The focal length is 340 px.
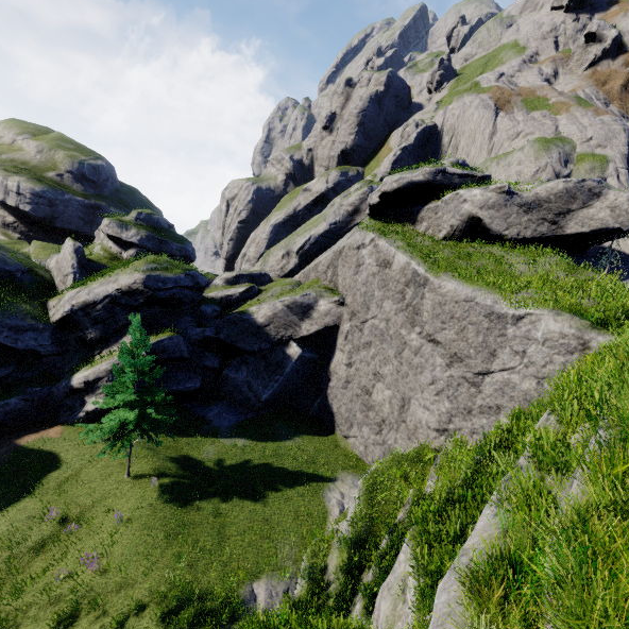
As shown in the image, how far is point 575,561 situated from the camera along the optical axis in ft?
13.1

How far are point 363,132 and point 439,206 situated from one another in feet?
148

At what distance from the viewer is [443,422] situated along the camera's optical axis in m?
20.2

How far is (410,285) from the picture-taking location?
901 inches

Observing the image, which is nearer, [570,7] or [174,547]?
[174,547]

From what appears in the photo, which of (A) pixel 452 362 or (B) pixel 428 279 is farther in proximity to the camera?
(B) pixel 428 279

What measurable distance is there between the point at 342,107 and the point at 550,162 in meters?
44.7

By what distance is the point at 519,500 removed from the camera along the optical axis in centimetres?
646

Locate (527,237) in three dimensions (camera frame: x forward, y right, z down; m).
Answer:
(24.58, 15.53, -5.65)

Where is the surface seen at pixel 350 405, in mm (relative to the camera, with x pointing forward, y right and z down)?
(29546, 3105, 7820)

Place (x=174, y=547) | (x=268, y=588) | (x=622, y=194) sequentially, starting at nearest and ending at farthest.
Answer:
(x=268, y=588) < (x=174, y=547) < (x=622, y=194)

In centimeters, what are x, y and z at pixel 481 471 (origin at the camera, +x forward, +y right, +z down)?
(1209, 594, 553)

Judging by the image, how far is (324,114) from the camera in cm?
6557

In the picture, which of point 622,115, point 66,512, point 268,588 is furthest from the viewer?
point 622,115

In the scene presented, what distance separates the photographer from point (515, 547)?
5343 millimetres

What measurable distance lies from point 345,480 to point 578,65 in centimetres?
6770

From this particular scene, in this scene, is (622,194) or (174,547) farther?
(622,194)

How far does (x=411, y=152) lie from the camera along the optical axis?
4758 centimetres

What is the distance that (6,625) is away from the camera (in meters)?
15.5

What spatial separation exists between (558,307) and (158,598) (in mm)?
22786

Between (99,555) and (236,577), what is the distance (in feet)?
23.6

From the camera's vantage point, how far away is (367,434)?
2690 centimetres

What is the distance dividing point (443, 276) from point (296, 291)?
49.6 ft
